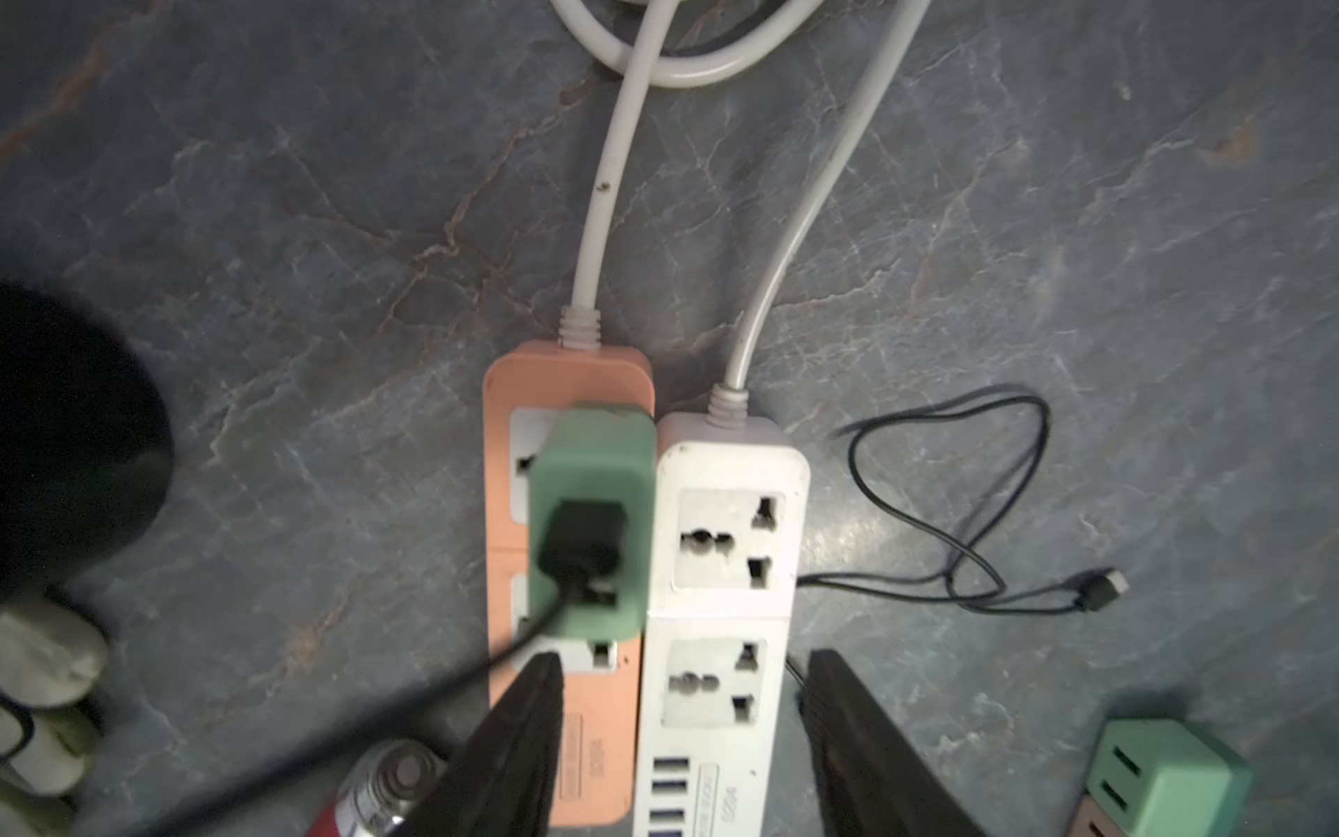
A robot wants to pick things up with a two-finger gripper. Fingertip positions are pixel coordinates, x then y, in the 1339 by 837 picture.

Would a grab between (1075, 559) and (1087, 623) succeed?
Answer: Yes

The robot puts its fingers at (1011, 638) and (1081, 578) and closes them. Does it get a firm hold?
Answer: No

